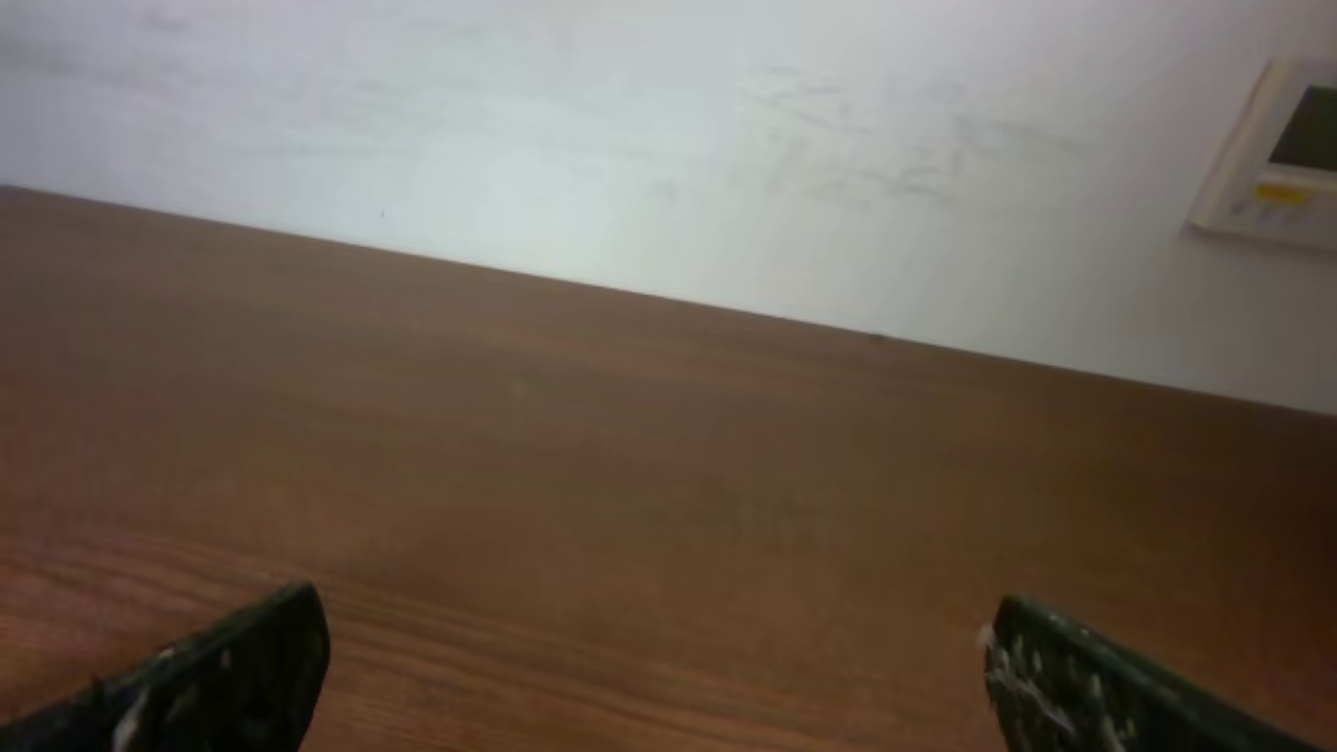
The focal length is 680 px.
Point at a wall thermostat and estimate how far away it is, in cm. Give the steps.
Location: (1269, 191)
Edges: (1263, 74), (1263, 237)
Size in pixels = 237 − 74 = 163 px
True size ≈ 12.3 cm
Depth = focal length × true size / size in pixels = 680 × 12.3 / 163 = 51.3 cm
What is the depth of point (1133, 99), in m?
0.50
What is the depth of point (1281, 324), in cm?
56.5
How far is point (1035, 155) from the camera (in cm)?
53.1
